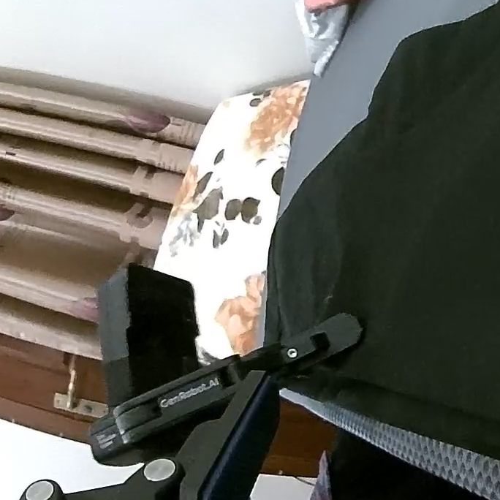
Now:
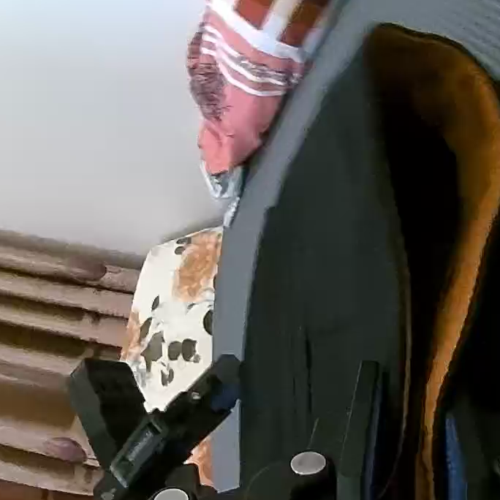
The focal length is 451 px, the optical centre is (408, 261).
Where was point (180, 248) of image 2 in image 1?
[256, 101]
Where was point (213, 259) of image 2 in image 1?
[294, 112]
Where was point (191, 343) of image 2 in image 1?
[253, 203]
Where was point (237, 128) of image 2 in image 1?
out of view
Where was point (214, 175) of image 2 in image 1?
[313, 11]
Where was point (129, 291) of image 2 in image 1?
[190, 145]
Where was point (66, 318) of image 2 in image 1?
[117, 169]
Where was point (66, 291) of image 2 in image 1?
[121, 141]
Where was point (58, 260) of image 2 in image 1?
[118, 109]
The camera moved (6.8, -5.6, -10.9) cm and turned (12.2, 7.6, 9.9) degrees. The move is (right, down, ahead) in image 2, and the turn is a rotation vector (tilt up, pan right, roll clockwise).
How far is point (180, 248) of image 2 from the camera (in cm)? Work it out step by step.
Match in image 1: (256, 101)
Lens distortion: too large to triangulate
Depth by eye ≈ 101.9 cm
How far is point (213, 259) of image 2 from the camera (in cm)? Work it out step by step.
Match in image 1: (294, 112)
Lens distortion: too large to triangulate
Depth by eye ≈ 94.4 cm
